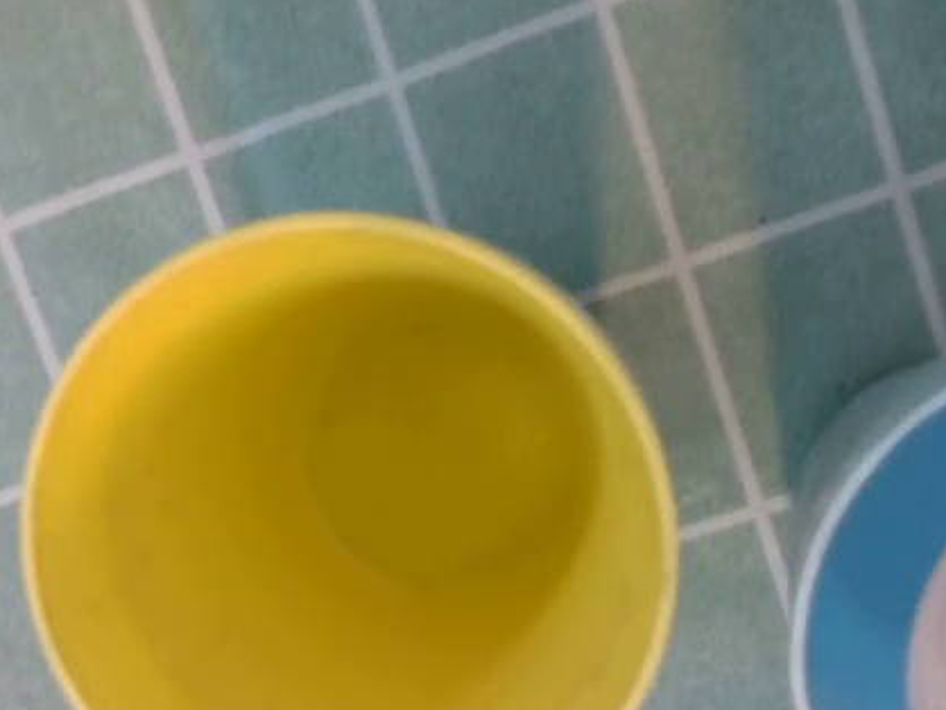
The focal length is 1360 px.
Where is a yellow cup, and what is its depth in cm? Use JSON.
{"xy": [349, 507], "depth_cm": 25.0}
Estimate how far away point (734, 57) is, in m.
0.240
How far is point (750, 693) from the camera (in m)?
0.260
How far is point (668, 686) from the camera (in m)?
0.261
